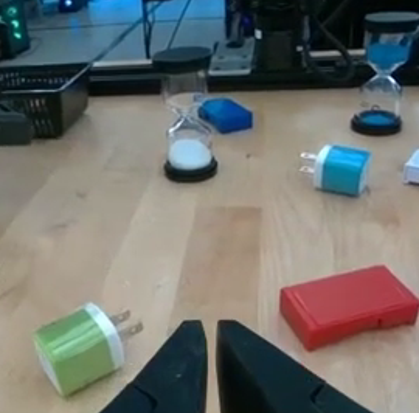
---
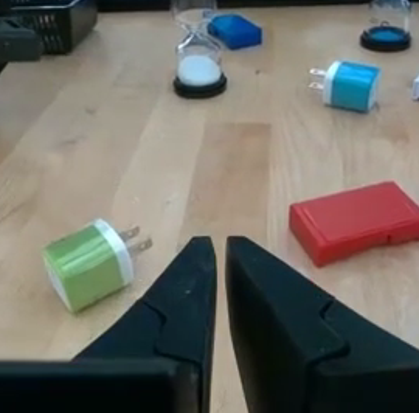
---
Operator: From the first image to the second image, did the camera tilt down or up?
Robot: down
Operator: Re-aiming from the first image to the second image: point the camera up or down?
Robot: down
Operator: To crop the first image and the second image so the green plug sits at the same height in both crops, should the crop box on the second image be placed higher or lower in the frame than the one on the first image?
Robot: higher
